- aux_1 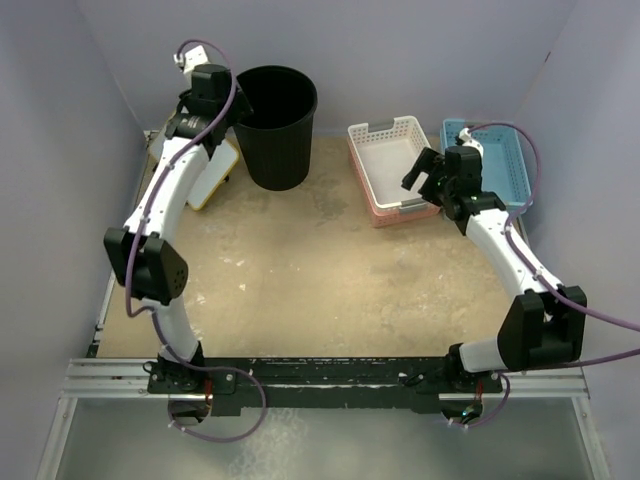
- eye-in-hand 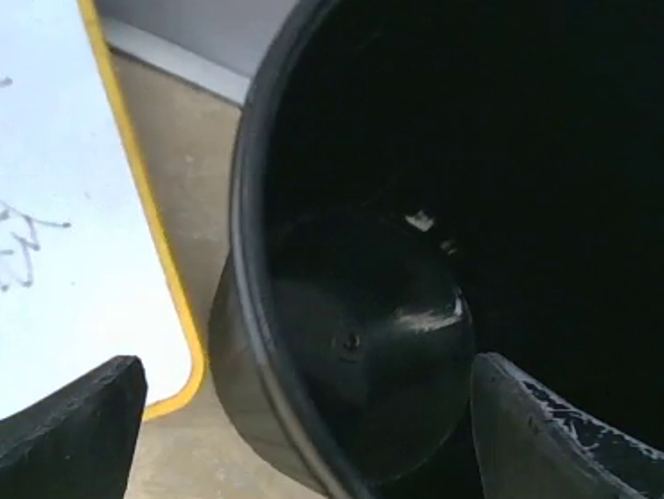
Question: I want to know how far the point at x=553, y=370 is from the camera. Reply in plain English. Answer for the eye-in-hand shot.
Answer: Somewhere near 393 millimeters.

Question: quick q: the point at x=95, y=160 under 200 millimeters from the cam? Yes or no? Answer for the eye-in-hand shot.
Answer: no

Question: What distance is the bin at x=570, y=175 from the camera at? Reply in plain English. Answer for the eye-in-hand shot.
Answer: Around 351 millimeters.

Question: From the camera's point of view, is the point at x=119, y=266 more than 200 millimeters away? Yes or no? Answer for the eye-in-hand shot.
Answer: yes

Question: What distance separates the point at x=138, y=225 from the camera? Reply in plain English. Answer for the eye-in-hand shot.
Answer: I'd say 301 millimeters.

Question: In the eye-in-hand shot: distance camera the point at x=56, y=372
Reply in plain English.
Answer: That's 308 millimeters.

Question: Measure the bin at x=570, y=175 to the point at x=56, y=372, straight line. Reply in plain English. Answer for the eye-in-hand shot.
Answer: Just about 262 millimeters.

